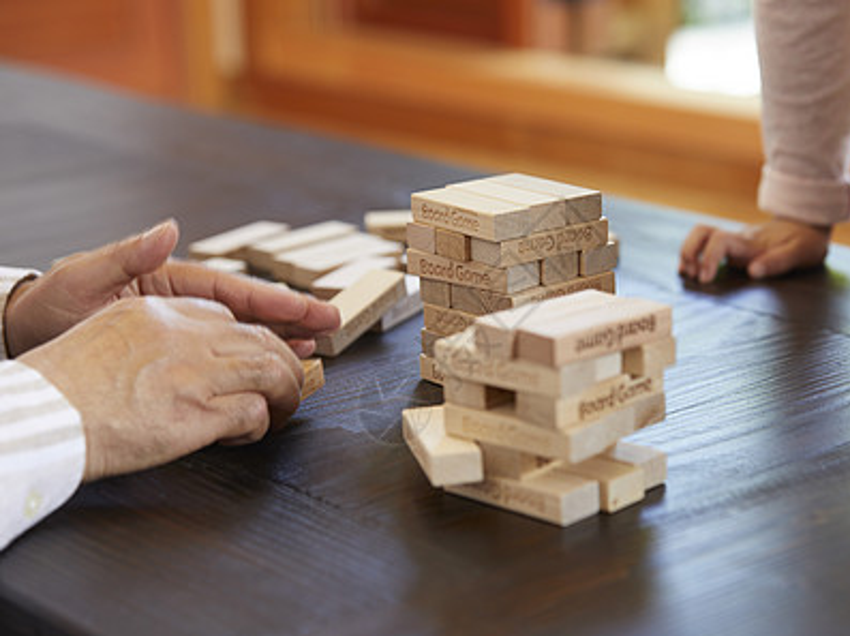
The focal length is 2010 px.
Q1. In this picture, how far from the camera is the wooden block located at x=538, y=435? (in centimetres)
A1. 69.5 centimetres

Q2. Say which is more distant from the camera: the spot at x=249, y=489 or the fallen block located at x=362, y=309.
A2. The fallen block located at x=362, y=309

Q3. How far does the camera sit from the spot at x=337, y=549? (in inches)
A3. 27.1 inches

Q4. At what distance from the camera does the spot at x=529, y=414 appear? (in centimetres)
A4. 69.5 centimetres

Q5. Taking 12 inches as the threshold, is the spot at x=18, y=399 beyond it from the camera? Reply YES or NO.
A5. YES

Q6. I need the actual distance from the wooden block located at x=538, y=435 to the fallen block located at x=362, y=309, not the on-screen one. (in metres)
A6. 0.200 metres

